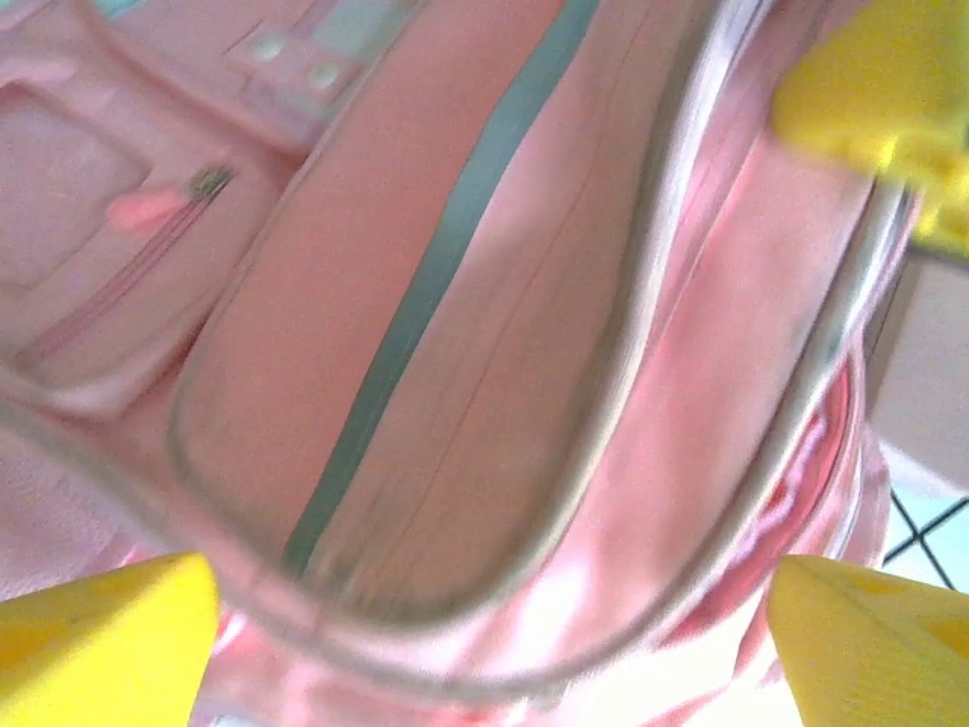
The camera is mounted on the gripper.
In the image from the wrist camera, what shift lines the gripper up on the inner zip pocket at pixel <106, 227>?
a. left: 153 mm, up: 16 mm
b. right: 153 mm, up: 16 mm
a. left: 153 mm, up: 16 mm
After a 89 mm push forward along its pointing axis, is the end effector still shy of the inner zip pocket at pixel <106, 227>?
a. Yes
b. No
a. Yes
